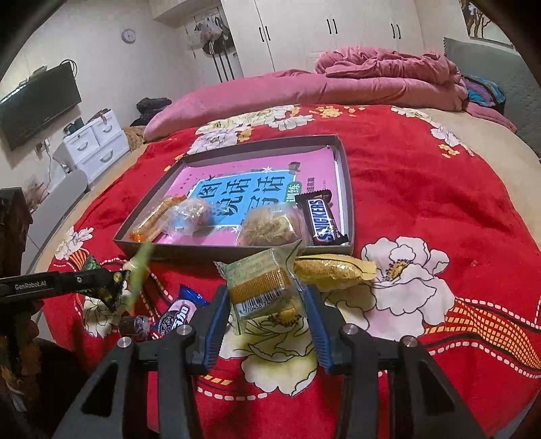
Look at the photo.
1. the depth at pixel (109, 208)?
37.7cm
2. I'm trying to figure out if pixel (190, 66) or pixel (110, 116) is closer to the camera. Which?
pixel (110, 116)
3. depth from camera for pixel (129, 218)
27.0cm
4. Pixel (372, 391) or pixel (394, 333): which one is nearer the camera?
pixel (372, 391)
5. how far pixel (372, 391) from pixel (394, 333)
9.4cm
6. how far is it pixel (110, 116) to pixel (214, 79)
220.1cm
